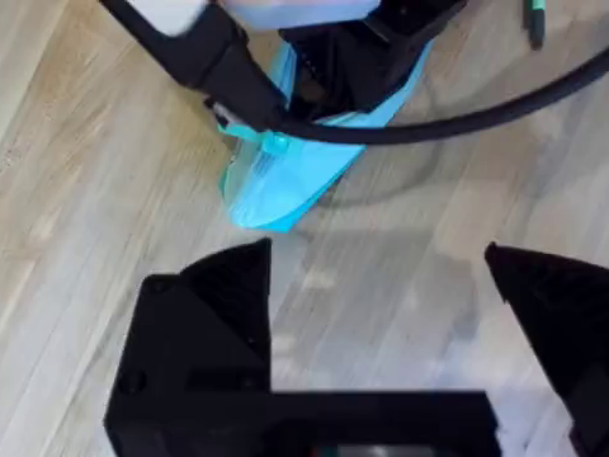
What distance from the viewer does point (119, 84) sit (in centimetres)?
43.8

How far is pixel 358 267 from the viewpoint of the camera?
0.41 meters

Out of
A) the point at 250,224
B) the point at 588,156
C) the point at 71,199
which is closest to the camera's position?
the point at 250,224

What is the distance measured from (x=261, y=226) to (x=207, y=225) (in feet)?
0.21

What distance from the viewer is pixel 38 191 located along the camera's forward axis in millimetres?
435

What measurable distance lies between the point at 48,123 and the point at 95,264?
0.15 m

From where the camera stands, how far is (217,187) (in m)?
0.42

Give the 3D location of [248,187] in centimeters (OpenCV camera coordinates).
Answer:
(-4.3, -3.1, 34.5)

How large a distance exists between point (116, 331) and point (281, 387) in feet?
0.53

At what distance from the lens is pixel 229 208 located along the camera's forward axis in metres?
0.37

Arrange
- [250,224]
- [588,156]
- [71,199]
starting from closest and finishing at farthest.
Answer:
[250,224]
[588,156]
[71,199]

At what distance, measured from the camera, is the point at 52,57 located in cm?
44.5

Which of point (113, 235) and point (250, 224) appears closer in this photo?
point (250, 224)

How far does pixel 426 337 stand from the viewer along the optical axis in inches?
15.74

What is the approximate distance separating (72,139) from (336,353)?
1.055 ft

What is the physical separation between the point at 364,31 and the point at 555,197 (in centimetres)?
24.5

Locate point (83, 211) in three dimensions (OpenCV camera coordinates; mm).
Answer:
(-212, -16, 430)

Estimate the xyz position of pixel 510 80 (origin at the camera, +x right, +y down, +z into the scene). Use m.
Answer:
(0.177, -0.128, 0.414)

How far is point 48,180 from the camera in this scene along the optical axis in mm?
435

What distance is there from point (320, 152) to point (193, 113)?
0.15 m

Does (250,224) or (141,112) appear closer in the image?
(250,224)

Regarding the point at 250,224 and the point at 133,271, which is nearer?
the point at 250,224

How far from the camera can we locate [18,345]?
0.42 m
